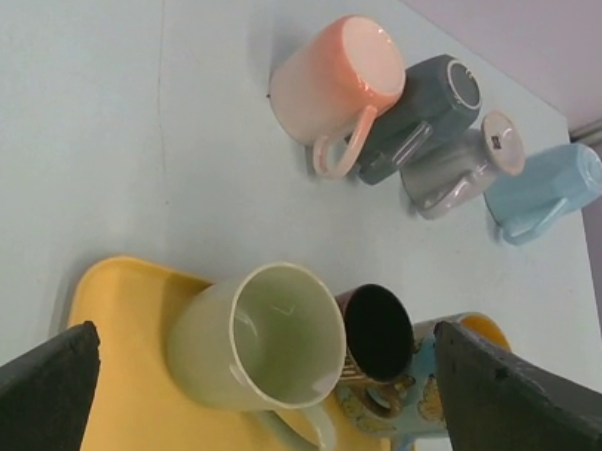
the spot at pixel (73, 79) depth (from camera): 15.6 in.
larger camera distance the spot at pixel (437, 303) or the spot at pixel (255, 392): The spot at pixel (437, 303).
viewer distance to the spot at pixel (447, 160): 22.7 in.
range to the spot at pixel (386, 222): 22.4 in.
